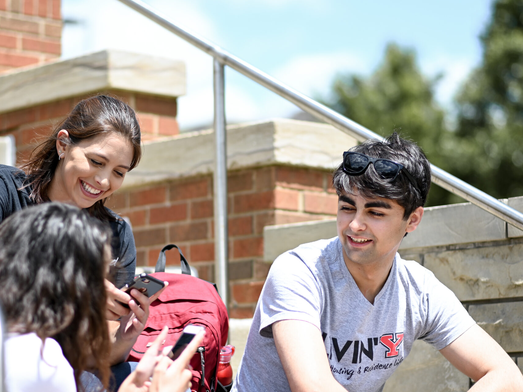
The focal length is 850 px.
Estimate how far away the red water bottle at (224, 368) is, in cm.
269.7
